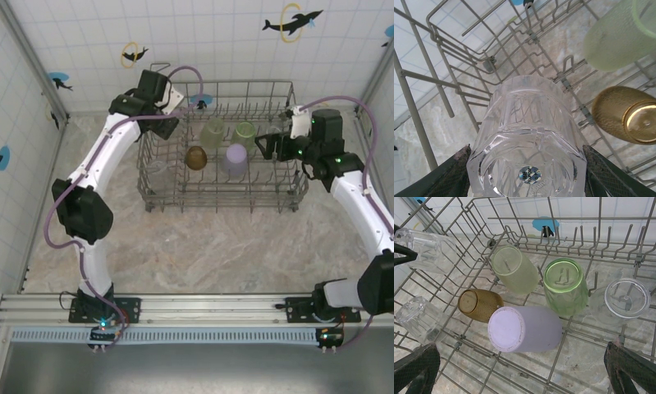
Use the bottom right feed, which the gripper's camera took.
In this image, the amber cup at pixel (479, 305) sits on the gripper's left.
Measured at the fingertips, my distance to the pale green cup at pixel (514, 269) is 9 inches.
